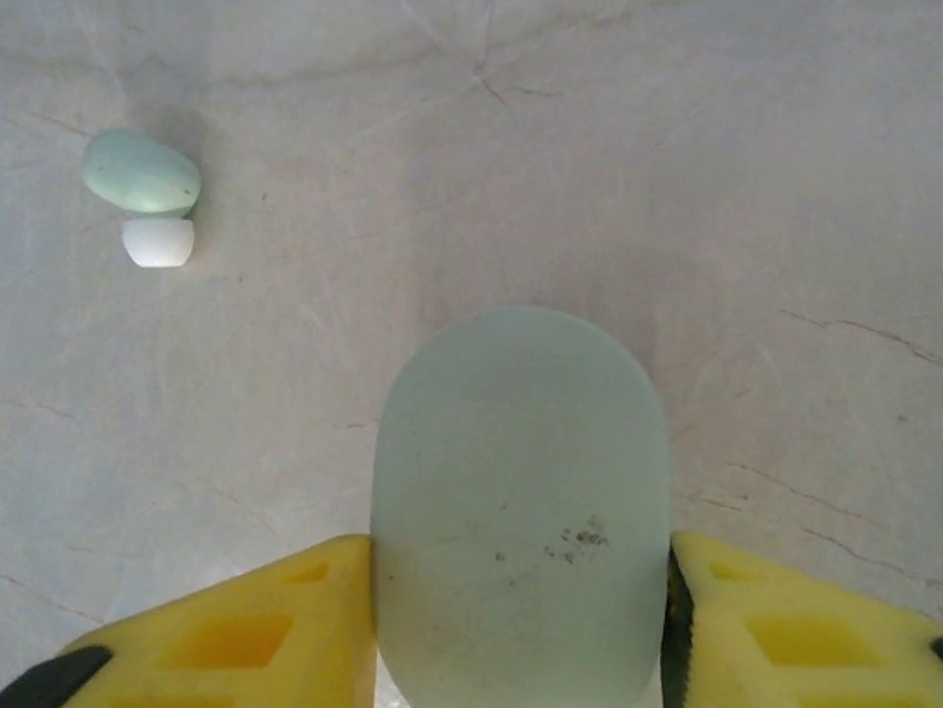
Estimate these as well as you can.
Q: How far must the end effector travel sideways and vertically to aim directly at the pale green charging case @ [517, 507]?
A: 0.000 meters to the left and 0.013 meters up to line up with the pale green charging case @ [517, 507].
